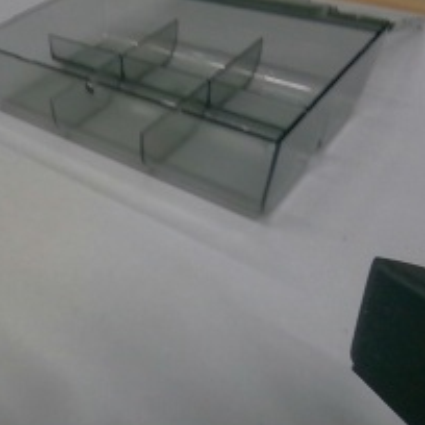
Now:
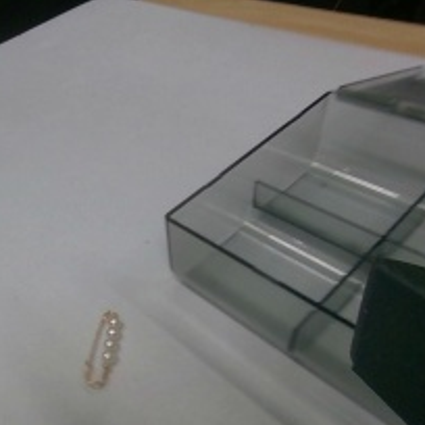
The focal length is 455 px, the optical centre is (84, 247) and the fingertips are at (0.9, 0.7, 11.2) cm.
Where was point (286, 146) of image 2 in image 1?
[73, 11]
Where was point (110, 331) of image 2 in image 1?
out of view
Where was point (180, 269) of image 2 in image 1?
out of view
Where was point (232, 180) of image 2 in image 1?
[28, 26]
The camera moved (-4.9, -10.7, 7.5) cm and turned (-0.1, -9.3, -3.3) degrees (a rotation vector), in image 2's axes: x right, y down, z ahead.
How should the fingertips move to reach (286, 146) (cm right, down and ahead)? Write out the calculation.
Same point in image 1: (73, 11)
Lens distortion: small
Corrected for the turn = (73, 11) rotated by (0.1, 9.3, 3.3) degrees = (161, 9)
Parallax in y = 9 − 146 = -137 px
Pixels from centre = 9 − 247 = -238 px
Depth = (focal length × move down − pixels from centre × move ahead) / parallax = (455 × (-10.7) − (-238) × 7.5) / (-137) = (-4868.5 − (-1785)) / (-137) = -3083.5 / (-137) = 22.5 cm
Right of the camera = (x − centre x) × depth / focal length = (286 − 84) × 22.5 / 455 = 10.0 cm
Down from the camera = (y − centre y) × depth / focal length = (146 − 247) × 22.5 / 455 = -5.0 cm
From the fingertips = (right, down, depth) − fingertips = (10.0, -5.0, 22.5) − (0.9, 0.7, 11.2) = (9.1, -5.7, 11.3) cm
Between the fingers? no
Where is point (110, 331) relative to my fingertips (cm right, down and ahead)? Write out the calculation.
Same point in image 1: out of view, so can't triangulate
Depth ≈ 20.2 cm
Right of the camera = (x − centre x) × depth / focal length = (110 − 84) × 20.2 / 455 = 1.2 cm
Down from the camera = (y − centre y) × depth / focal length = (331 − 247) × 20.2 / 455 = 3.7 cm
From the fingertips = (right, down, depth) − fingertips = (1.2, 3.7, 20.2) − (0.9, 0.7, 11.2) = (0.3, 3.0, 9.0) cm
Between the fingers? no
